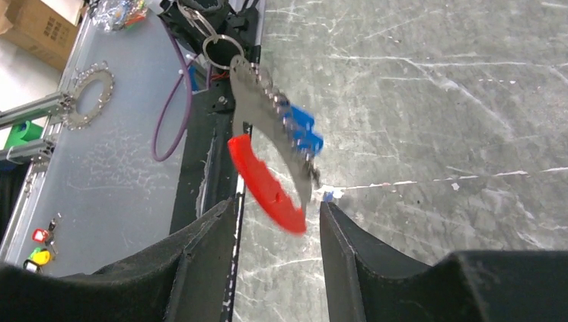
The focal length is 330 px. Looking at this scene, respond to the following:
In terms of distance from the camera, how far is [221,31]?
0.48 metres

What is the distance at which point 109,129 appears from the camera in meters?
0.65

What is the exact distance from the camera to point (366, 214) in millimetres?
363

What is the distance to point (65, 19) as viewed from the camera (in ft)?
8.09

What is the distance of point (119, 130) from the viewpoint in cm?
63.2

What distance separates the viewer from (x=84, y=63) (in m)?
0.81

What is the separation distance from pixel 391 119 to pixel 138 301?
14.82 inches

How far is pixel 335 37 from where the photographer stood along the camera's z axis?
1.567 ft

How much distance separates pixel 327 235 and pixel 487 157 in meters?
0.29

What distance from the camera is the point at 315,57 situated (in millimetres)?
481

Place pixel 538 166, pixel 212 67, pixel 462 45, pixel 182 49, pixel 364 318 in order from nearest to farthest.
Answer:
pixel 364 318
pixel 538 166
pixel 462 45
pixel 212 67
pixel 182 49

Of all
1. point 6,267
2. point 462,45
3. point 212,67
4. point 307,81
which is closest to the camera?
point 6,267

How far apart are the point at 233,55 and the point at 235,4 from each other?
16.6 cm

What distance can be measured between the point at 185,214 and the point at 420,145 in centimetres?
32.8

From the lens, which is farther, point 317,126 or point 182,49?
point 182,49

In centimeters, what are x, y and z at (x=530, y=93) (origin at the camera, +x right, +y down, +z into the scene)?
(25.2, -6.9, 33.2)

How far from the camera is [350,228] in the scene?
10.4 cm

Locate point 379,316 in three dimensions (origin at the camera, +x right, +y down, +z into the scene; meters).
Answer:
(0.016, 0.025, 0.053)

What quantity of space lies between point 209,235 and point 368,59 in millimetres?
394

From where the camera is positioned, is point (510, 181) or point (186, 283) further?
point (510, 181)

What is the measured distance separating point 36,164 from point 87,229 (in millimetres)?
287

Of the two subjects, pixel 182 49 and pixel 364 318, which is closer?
pixel 364 318

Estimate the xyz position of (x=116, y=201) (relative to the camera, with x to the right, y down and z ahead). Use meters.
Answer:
(-0.284, 0.068, 0.560)
